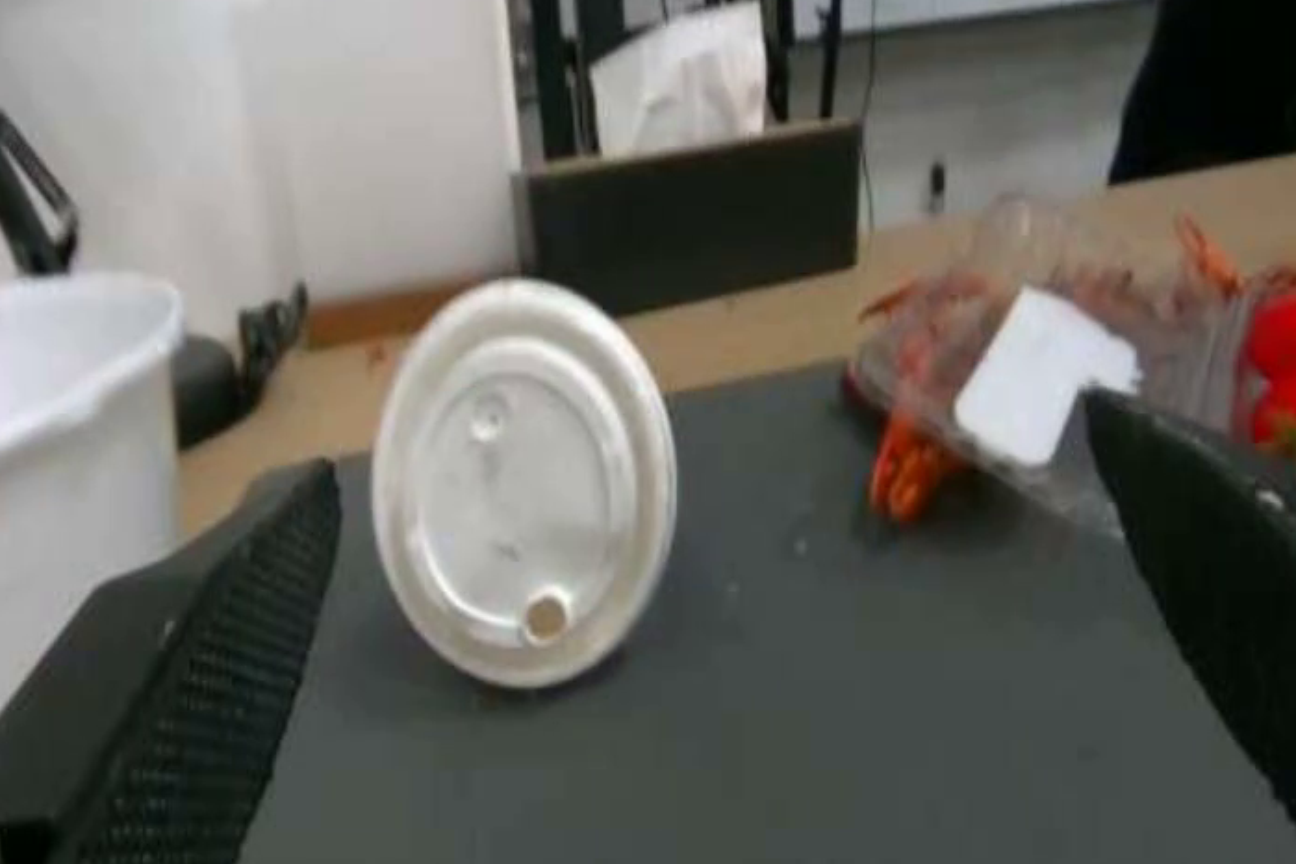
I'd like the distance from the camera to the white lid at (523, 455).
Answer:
Depth: 24.5cm.
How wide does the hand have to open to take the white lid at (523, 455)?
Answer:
Probably around 8.2cm.
